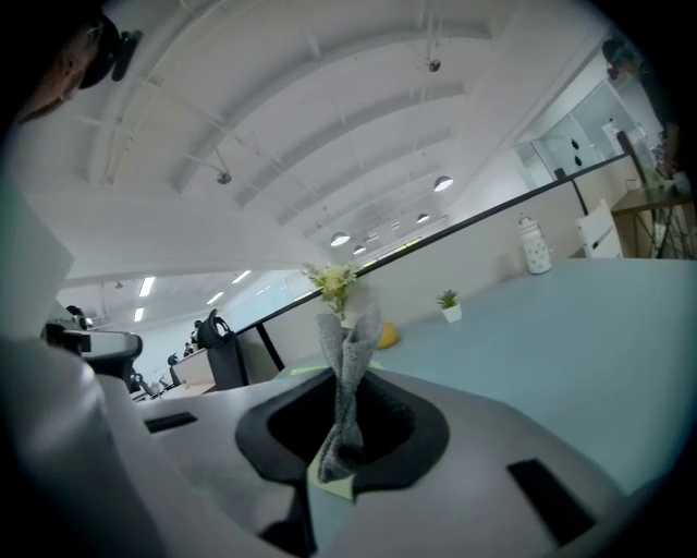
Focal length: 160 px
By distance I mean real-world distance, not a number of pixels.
d(point <339, 194>, point <353, 148>): 4 feet
point <325, 256> to point <233, 262> dist: 13 feet
point <286, 184> or point <325, 256> farther away: point <325, 256>
point <353, 148> camera range: 10 feet
depth at point <339, 194>: 14 feet
nearer the camera, point <468, 287> or point <261, 249>: point <468, 287>
measured depth of point <233, 262>: 9 feet
